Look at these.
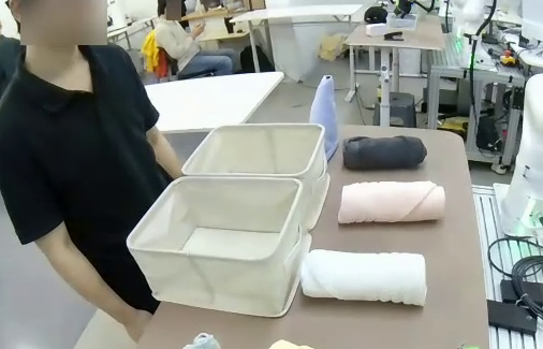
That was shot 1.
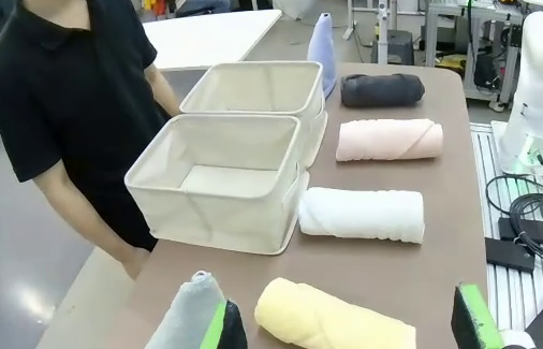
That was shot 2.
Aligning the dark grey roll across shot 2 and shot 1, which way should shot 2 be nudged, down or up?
Down
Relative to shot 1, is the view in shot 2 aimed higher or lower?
Lower
